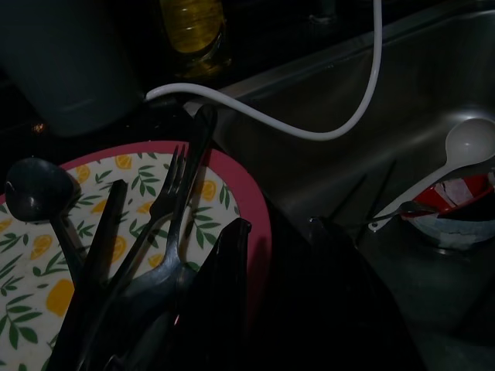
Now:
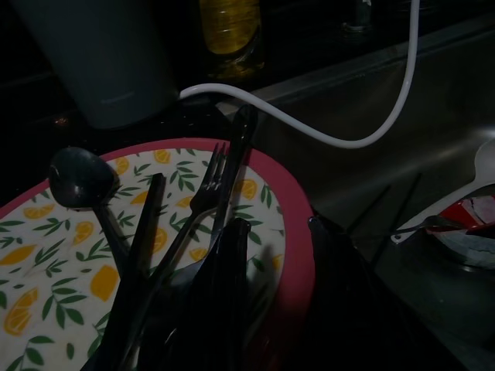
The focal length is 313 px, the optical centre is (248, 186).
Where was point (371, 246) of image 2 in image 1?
[349, 235]
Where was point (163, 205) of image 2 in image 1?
[124, 212]
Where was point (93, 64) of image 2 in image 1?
[49, 70]
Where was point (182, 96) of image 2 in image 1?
[148, 98]
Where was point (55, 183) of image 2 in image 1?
[10, 197]
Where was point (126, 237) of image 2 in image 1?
[85, 248]
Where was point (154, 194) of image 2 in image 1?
[113, 201]
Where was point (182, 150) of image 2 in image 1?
[144, 154]
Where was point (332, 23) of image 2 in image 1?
[298, 16]
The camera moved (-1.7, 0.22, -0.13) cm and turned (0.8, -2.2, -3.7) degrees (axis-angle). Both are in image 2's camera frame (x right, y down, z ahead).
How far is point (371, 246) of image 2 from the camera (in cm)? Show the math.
Match in image 1: (349, 235)
Lens distortion: small
Corrected for the turn = (349, 235) rotated by (-0.8, 2.2, 3.7) degrees = (359, 247)
Disparity in x = 359 - 371 = -12 px
Pixels from centre = 359 - 248 = 111 px
Depth = (focal length * move right - pixels from centre * move ahead) / disparity = (313 * (-1.7) - 111 * (-0.13)) / (-12) = (-532.1 - (-14.43)) / (-12) = -517.67 / (-12) = 43.1 cm
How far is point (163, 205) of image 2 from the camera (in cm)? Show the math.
Match in image 1: (124, 212)
Lens distortion: small
Corrected for the turn = (124, 212) rotated by (-0.8, 2.2, 3.7) degrees = (136, 208)
Disparity in x = 136 - 163 = -27 px
Pixels from centre = 136 - 248 = -112 px
Depth = (focal length * move right - pixels from centre * move ahead) / disparity = (313 * (-1.7) - (-112) * (-0.13)) / (-27) = (-532.1 - 14.56) / (-27) = -546.66 / (-27) = 20.2 cm
